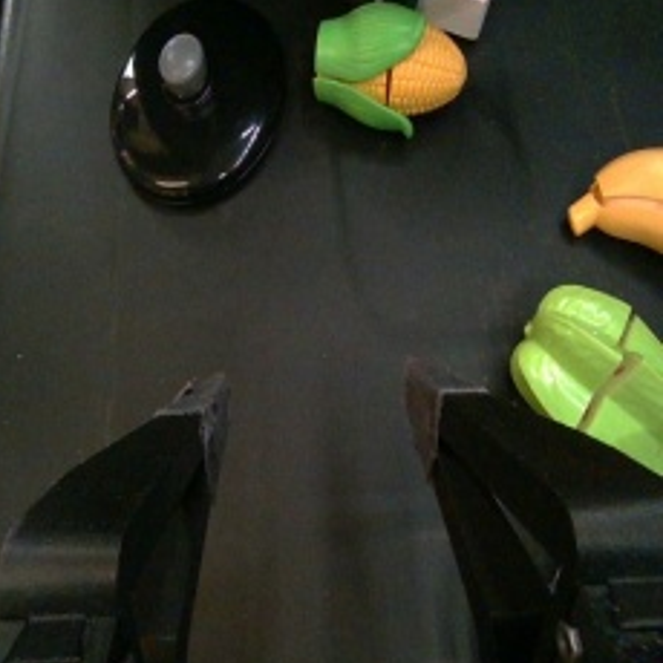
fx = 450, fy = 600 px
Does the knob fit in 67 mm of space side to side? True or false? True
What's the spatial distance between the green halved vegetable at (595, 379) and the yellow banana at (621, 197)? 76 mm
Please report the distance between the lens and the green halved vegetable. 180 mm
